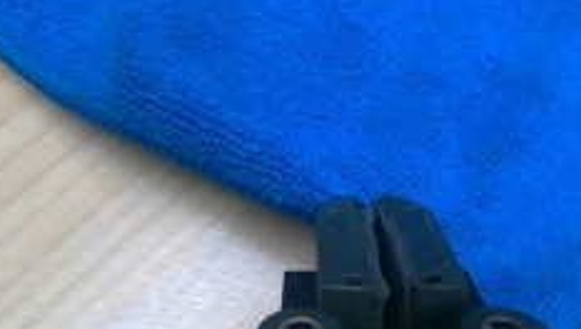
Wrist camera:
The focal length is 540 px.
- pixel (572, 26) camera range: 144 mm.
- estimated 3D distance, pixel (203, 173) to pixel (76, 228): 34 mm.
- distance from pixel (195, 73) to pixel (572, 26): 100 mm.
- Distance (pixel (577, 63), pixel (574, 228)): 51 mm.
- range to pixel (574, 228): 106 mm.
- pixel (577, 63) depth estimate: 136 mm.
